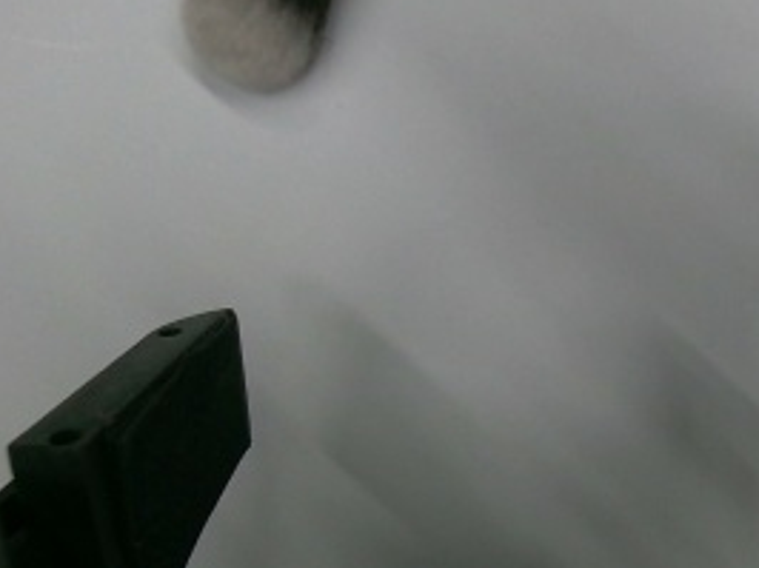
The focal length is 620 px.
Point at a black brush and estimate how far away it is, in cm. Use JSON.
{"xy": [258, 12], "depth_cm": 10.1}
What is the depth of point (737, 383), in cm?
11.6
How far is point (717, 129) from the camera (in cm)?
11.6
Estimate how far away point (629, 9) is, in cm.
11.6
